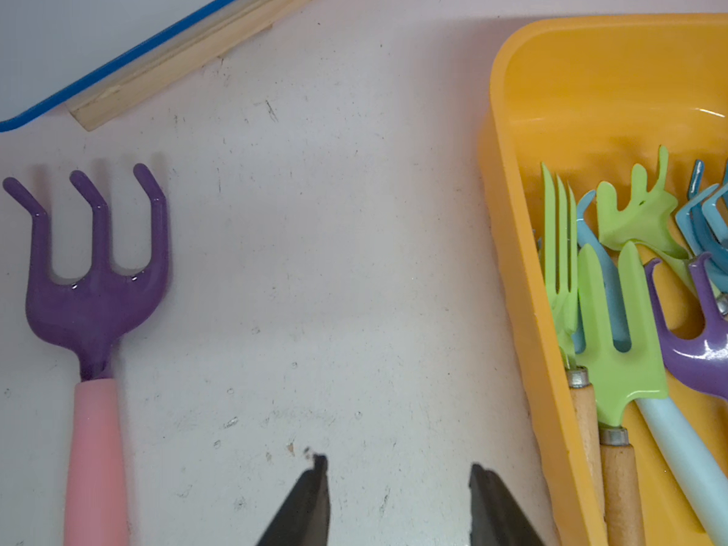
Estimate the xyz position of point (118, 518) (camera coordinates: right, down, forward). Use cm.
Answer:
(-11.6, 11.0, 20.8)

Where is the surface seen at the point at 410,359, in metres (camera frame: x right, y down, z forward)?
(0.029, 0.048, 0.244)

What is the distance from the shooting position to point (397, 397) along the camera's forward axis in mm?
239

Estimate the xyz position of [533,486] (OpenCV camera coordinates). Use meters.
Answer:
(0.099, 0.116, 0.232)

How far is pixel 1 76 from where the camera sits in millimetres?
204

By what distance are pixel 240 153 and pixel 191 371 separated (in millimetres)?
127

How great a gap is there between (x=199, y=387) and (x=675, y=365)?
0.931 feet

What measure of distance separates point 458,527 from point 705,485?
0.14m

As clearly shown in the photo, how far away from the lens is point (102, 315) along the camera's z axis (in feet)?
0.76

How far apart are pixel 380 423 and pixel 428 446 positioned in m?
0.03

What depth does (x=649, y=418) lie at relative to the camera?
0.23 metres

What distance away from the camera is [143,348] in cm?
23.6

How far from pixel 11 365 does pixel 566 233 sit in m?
0.32

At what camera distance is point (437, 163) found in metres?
0.28

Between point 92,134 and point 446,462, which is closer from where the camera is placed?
point 446,462

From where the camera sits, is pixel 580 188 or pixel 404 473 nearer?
pixel 404 473

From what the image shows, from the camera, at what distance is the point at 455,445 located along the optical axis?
23.5cm

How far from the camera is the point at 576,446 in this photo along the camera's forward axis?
17.3 centimetres

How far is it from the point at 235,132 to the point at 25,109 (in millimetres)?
102

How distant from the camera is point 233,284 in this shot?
0.25 meters
